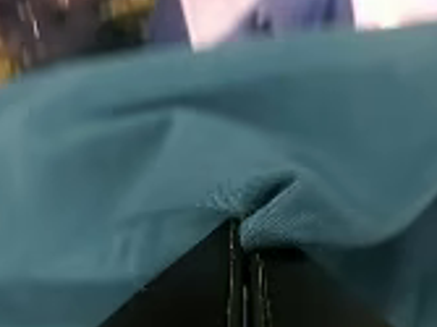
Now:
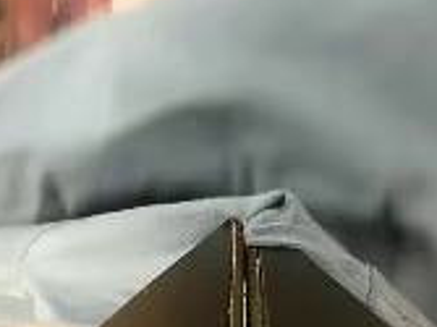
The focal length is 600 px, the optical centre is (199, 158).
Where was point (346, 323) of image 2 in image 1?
on the gripper
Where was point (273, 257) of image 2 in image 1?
on the gripper
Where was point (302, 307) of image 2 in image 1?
on the gripper
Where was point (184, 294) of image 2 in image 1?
on the gripper
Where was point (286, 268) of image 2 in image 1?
on the gripper
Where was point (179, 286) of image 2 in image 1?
on the gripper
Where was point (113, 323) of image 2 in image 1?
on the gripper
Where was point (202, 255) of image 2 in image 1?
on the gripper
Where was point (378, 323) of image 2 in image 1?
on the gripper
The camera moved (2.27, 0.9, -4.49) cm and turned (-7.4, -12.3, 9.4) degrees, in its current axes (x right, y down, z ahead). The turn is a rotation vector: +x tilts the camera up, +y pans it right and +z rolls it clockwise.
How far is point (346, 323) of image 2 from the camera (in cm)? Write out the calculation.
Match in image 1: it moves with the camera, so can't triangulate
Estimated depth ≈ 11.0 cm
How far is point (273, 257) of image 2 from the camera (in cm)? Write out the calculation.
Match in image 1: it moves with the camera, so can't triangulate
Estimated depth ≈ 14.2 cm
